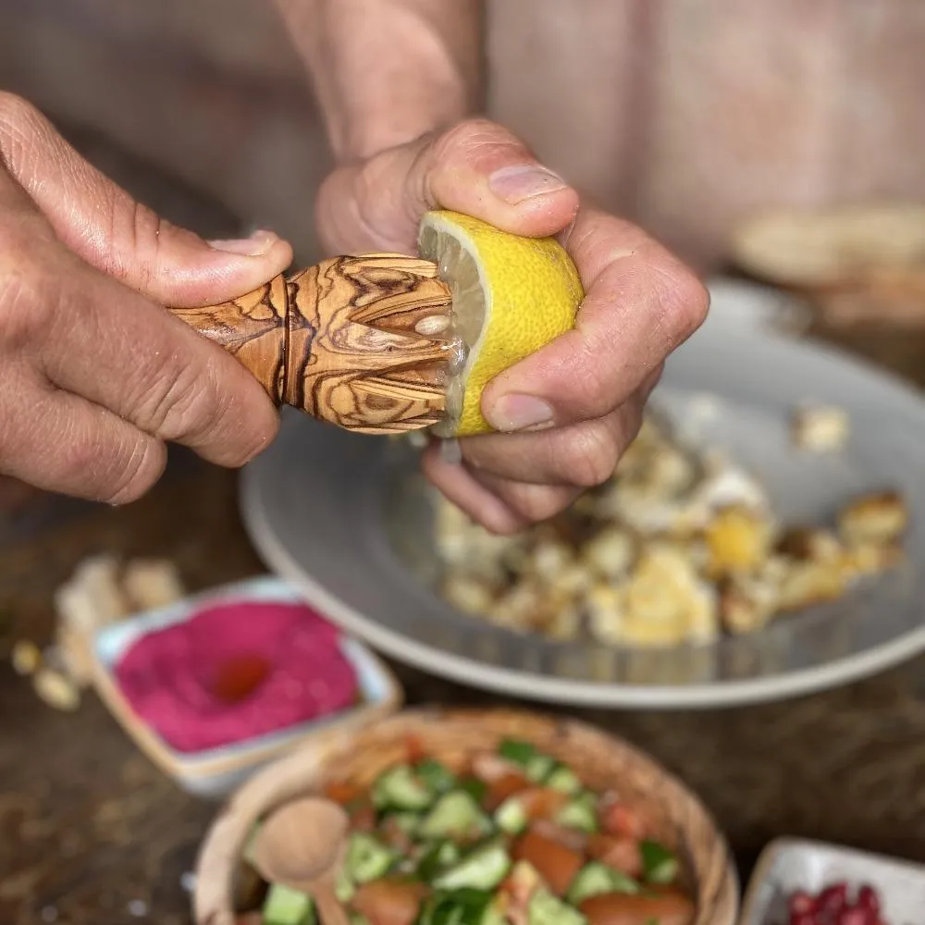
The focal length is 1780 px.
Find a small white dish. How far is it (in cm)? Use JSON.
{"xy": [251, 751], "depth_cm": 62.3}
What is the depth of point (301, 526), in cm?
72.4
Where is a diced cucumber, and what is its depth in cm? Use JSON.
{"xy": [476, 869], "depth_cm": 55.9}
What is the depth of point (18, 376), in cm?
46.4
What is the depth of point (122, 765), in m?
0.655
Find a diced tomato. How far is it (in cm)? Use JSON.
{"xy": [548, 859], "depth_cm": 56.9}
